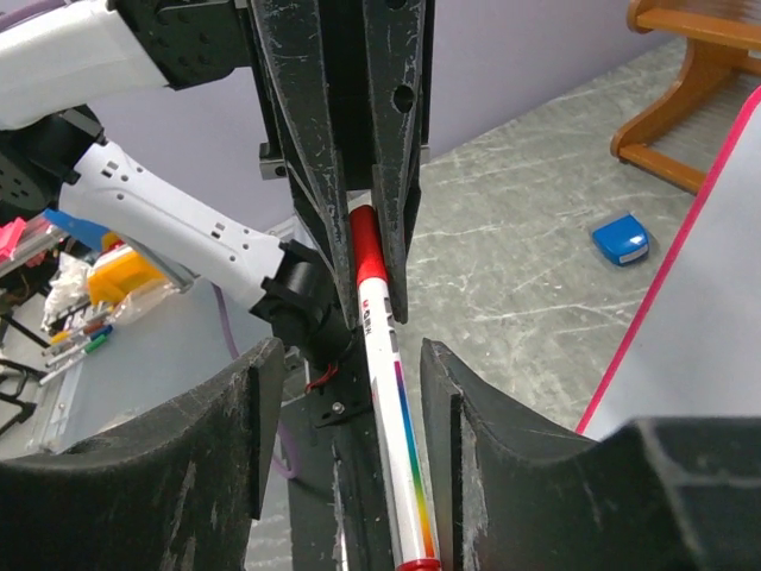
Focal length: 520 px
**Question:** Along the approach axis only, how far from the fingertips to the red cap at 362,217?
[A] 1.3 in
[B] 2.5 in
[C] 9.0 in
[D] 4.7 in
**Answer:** B

